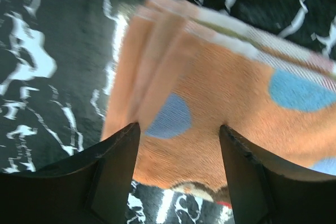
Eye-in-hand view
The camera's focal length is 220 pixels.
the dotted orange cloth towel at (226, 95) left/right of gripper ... Right
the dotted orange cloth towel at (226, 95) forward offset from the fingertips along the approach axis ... 1.3 centimeters
